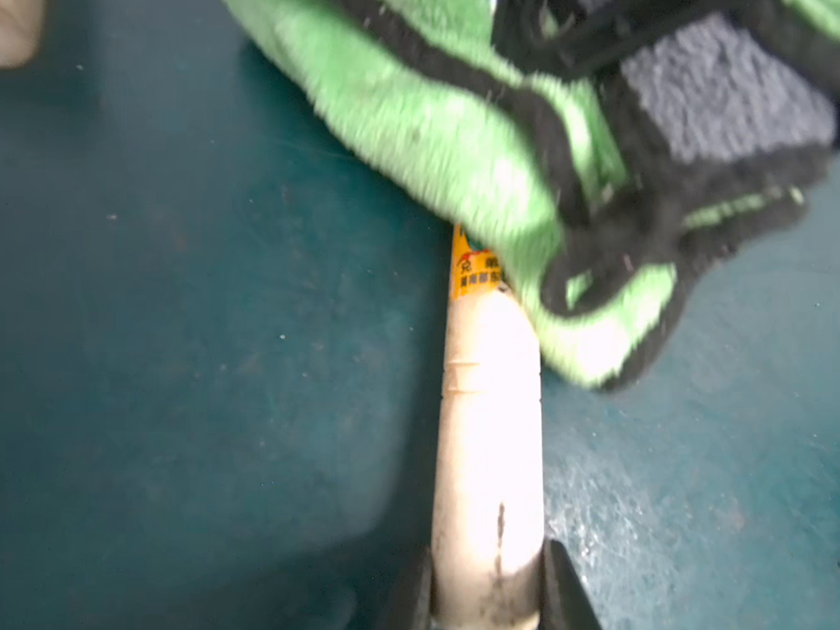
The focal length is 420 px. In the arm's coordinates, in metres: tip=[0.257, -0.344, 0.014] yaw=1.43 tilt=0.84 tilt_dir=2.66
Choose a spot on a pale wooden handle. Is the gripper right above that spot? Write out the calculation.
Pale wooden handle: at (490, 441)
Spot straight below the gripper: (484, 576)
Offset right in the picture ≈ -0.005 m
Offset up in the picture ≈ 0.027 m
Picture right, in the arm's axes = (cos(yaw), sin(yaw)) = (cos(1.43), sin(1.43)) = (0.140, 0.990)
Picture up, in the arm's axes = (-sin(yaw), cos(yaw)) = (-0.990, 0.140)
Move = offset right * picture right + offset up * picture up = -0.005 * (0.140, 0.990) + 0.027 * (-0.990, 0.140) = (-0.027, -0.001) m
Goal = tip + move = (0.257, -0.344) + (-0.027, -0.001) = (0.230, -0.345) m
Length of the move = sqrt((-0.027)^2 + (-0.001)^2) = 0.027 m
Lined up (within 0.02 m)? 0.027 >= 0.02, so no
